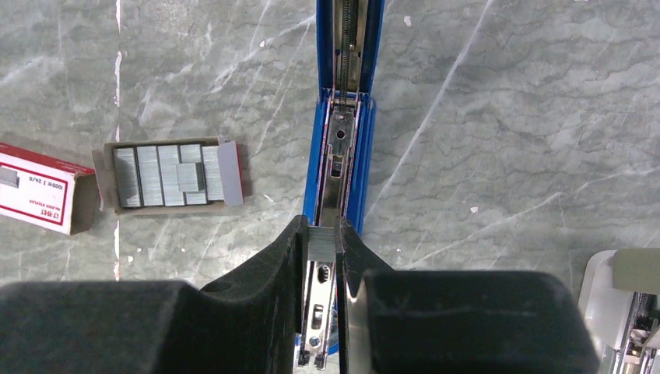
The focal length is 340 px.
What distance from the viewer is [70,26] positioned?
0.193 metres

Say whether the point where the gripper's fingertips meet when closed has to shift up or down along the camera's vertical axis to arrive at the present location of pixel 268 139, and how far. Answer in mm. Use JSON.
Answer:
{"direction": "up", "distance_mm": 45}

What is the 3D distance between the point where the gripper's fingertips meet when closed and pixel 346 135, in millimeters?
45

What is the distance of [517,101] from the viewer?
7.05 inches

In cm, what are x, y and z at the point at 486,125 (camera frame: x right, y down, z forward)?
(8.2, -3.3, 18.2)

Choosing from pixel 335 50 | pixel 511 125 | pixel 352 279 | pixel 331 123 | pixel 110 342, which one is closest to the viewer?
pixel 110 342

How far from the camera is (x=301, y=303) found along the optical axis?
0.377 feet

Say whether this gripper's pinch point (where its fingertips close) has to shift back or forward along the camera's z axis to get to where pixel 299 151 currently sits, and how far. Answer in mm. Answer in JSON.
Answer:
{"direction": "forward", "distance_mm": 43}

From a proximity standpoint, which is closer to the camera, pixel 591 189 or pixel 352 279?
pixel 352 279

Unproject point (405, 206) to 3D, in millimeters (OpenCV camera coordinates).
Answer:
(39, 12, 192)

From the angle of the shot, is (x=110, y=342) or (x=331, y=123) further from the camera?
(x=331, y=123)

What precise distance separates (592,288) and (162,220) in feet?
0.817

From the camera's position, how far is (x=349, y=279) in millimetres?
81

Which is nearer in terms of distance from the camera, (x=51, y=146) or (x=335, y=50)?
(x=335, y=50)

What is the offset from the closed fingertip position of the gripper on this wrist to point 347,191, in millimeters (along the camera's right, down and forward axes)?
(11, -16, 16)

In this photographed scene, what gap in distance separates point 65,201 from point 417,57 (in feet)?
0.699

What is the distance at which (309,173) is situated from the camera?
0.185 meters

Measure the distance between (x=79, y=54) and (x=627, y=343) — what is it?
0.331 m

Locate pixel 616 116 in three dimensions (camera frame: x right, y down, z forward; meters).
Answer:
(0.148, -0.036, 0.176)

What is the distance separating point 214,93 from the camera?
7.54 inches

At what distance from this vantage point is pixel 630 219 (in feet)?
0.600

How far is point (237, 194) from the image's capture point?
0.188m

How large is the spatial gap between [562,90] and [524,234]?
79mm

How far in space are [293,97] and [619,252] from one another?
0.186 meters

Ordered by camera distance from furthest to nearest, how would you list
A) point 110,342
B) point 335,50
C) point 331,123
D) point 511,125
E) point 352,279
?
point 511,125 > point 331,123 > point 335,50 > point 352,279 > point 110,342

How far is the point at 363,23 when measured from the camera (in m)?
0.123

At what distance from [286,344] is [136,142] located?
164 mm
